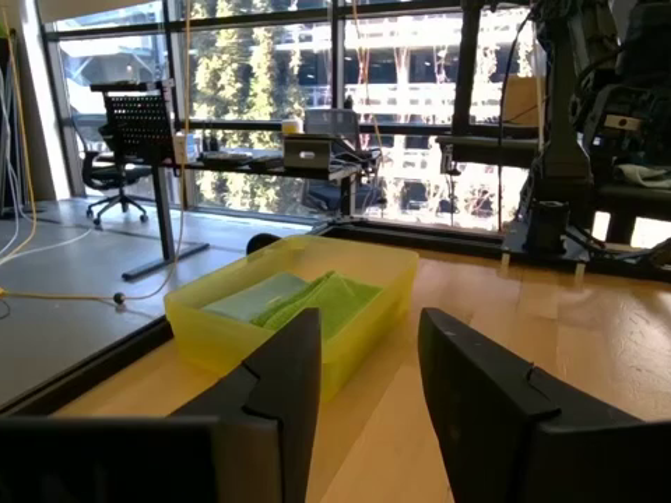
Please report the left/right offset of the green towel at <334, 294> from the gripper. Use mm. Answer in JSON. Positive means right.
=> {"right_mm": -7}
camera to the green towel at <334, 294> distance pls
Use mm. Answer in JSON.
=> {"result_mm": 506}
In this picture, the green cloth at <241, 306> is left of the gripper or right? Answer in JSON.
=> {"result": "left"}
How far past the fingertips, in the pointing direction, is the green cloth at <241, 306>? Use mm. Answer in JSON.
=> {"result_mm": 354}
